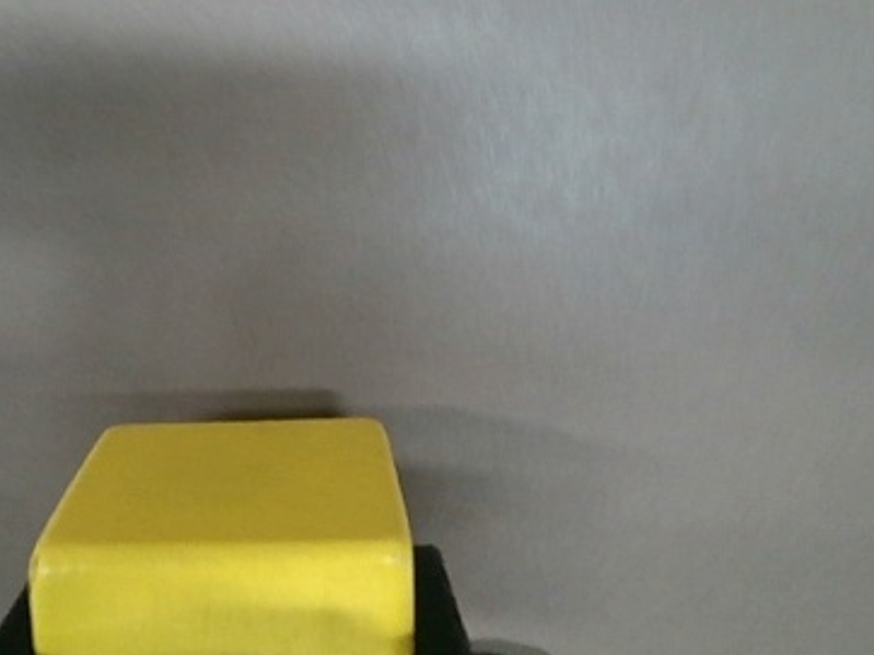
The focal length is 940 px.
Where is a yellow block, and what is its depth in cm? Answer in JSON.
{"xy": [225, 588], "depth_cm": 11.7}
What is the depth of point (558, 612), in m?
0.190
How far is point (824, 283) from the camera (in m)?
0.182
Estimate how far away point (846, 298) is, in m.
0.182
